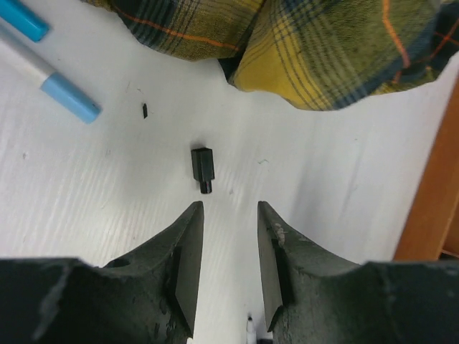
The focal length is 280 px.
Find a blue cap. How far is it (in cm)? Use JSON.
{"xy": [58, 87], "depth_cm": 15.0}
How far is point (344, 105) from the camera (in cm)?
14.6
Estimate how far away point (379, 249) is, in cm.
36.6
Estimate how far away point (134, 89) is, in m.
0.178
